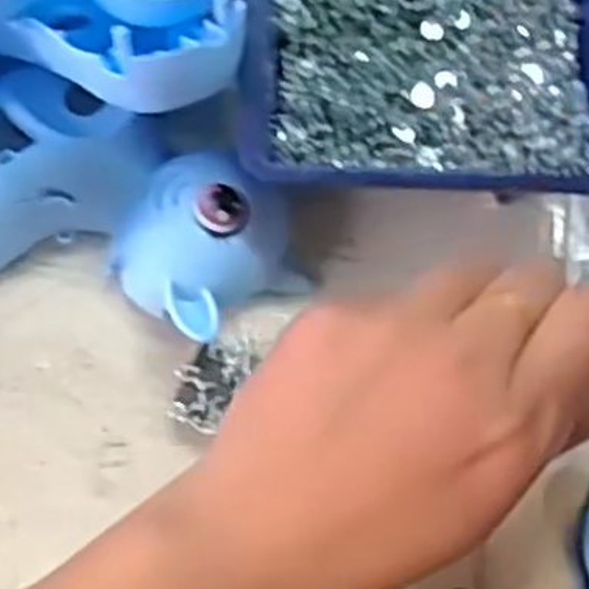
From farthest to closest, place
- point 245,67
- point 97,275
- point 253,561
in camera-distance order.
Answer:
1. point 97,275
2. point 245,67
3. point 253,561

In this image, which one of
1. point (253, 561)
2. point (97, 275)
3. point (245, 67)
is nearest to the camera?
point (253, 561)

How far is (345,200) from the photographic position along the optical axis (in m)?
0.380

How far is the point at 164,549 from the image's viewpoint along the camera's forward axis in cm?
24.3

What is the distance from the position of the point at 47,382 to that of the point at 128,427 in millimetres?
34

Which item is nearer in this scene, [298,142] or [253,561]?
[253,561]

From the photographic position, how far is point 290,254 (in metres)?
0.369

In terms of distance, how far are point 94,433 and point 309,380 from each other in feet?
0.419

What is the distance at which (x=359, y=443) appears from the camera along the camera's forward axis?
0.239 m

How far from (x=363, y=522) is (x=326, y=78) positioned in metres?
0.191

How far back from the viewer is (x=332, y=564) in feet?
0.781

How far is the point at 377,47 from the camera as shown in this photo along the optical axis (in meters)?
0.376

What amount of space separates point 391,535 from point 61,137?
0.633 ft

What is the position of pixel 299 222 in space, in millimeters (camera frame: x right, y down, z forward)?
(2, -28, 373)

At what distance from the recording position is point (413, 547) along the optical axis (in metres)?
0.241

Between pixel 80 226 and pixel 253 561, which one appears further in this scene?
pixel 80 226

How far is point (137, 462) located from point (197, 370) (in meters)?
0.039

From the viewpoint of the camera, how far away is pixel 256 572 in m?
0.234

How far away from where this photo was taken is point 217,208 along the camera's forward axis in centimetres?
34.3

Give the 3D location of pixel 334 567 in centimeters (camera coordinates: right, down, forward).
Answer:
(0.9, 6.6, 23.9)

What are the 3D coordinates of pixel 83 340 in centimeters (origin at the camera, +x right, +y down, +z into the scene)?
(-7.8, 1.7, 35.7)

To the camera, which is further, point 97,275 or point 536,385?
point 97,275

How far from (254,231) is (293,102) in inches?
2.00
